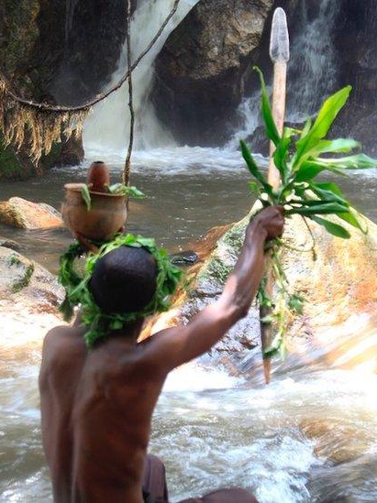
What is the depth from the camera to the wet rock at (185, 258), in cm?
799.6
